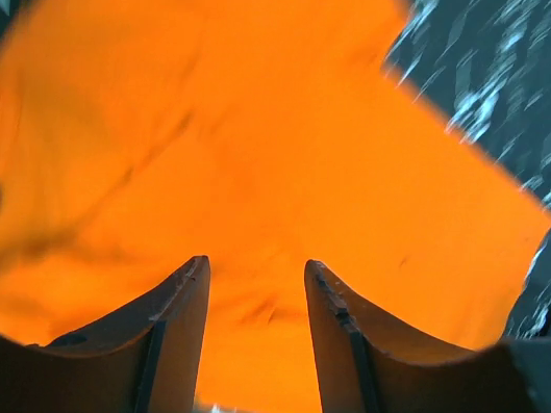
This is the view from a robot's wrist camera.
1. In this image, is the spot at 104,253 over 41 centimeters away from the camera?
no
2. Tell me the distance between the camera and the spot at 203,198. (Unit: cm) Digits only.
29.6
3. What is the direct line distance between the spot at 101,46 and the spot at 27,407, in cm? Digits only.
24.9
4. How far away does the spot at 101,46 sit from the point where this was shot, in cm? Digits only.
24.3
